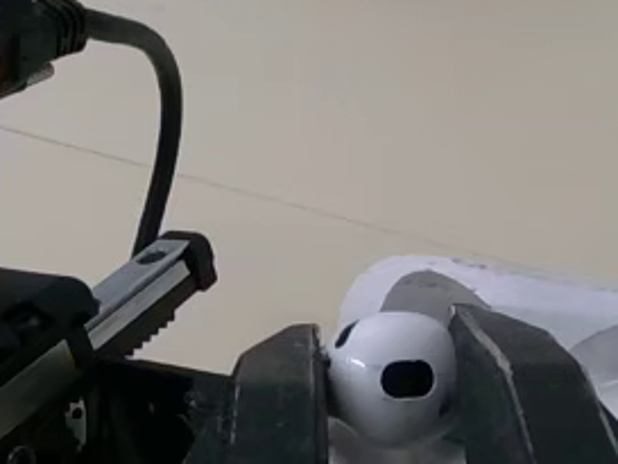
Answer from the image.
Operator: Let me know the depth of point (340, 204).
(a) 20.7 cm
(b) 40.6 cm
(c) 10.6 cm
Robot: b
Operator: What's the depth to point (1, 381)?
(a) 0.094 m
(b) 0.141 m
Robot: b
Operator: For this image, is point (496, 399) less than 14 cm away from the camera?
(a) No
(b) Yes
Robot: b
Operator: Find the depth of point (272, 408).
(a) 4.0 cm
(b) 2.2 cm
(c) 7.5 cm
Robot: c
